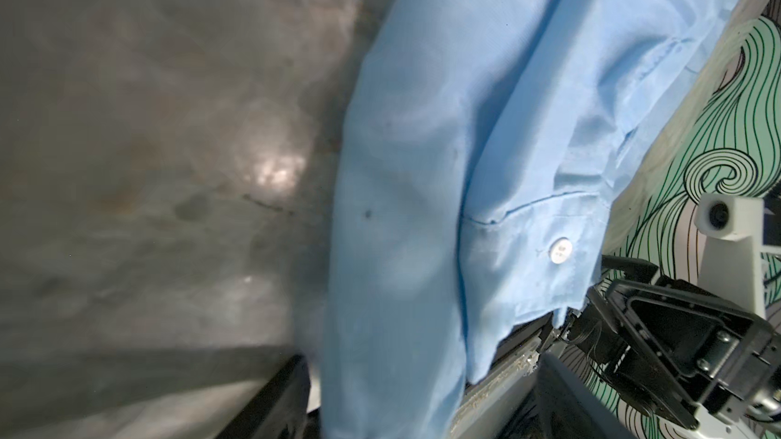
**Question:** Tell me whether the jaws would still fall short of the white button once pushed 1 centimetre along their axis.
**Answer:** yes

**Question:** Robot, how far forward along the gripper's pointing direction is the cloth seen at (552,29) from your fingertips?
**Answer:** I'd say 2.0 centimetres.

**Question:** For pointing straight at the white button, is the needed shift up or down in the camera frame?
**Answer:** Shift up, then it points at the white button.

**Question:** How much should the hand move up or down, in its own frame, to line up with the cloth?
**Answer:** 8.6 centimetres up.

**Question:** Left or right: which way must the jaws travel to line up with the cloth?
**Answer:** Looks like right.

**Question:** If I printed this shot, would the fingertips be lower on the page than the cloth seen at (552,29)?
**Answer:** Yes.

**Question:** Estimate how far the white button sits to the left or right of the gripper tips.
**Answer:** Close to 5.4 centimetres to the right.

